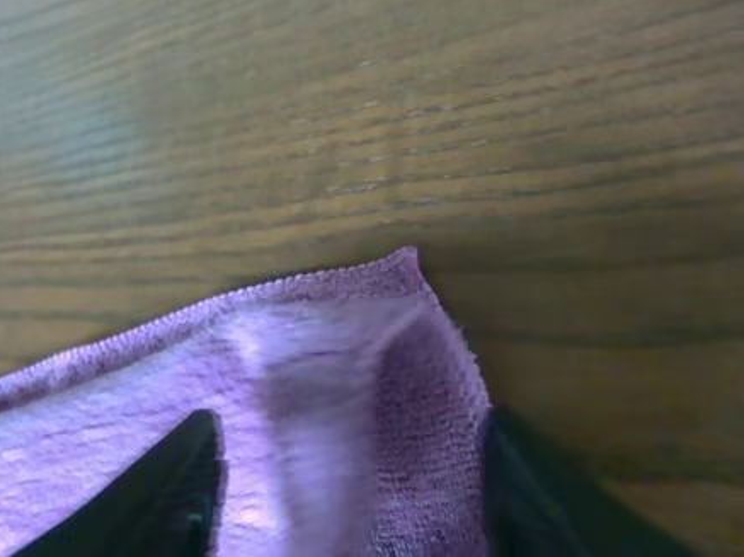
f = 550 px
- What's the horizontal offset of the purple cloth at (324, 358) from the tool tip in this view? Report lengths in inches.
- 0.2 in to the left
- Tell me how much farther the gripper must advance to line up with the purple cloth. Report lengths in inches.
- 1.4 in
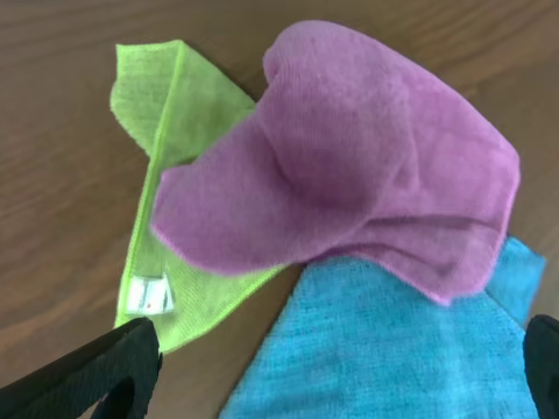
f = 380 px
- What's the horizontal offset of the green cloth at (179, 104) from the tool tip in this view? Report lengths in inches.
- 4.3 in to the left
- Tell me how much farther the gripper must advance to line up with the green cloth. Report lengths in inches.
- 7.8 in
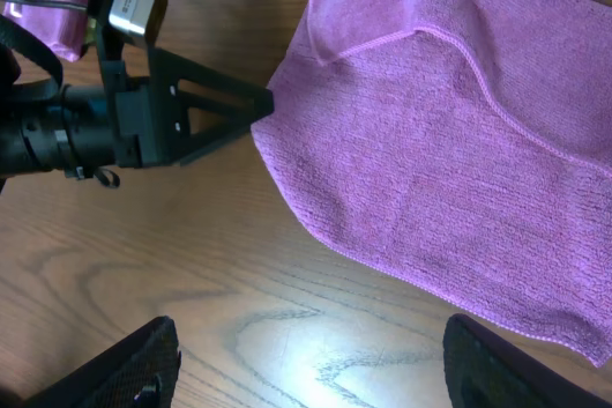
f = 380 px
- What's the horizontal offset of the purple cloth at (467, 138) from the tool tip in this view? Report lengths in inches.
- 4.5 in to the right
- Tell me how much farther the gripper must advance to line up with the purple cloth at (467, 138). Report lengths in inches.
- 7.5 in
